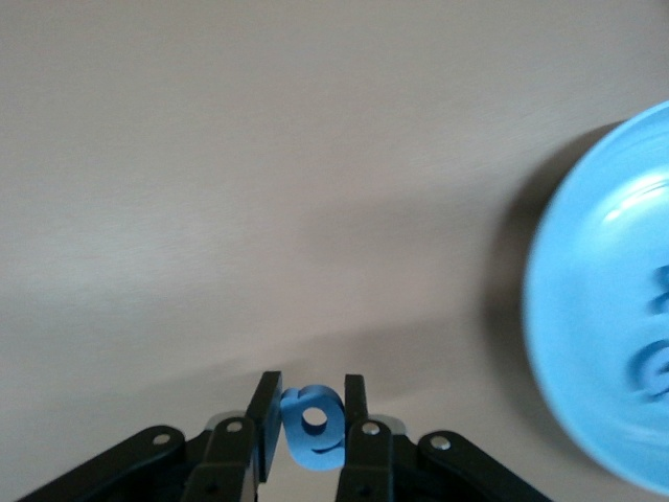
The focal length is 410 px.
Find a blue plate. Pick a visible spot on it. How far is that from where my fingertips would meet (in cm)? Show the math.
Where the fingertips would meet: at (312, 408), depth ≈ 16.4 cm
Blue plate: at (596, 293), depth ≈ 20.9 cm
Forward = object depth − fingertip depth = 20.9 − 16.4 = 4.5 cm
Right of the fingertips ≈ 14.5 cm
Down from the fingertips ≈ -4.3 cm
Straight-line distance = √(forward² + right² + down²) = √(4.5² + 14.5² + (-4.3)²) = 15.8 cm
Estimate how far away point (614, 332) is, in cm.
21.1
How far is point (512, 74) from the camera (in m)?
0.210
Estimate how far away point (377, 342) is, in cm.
21.6
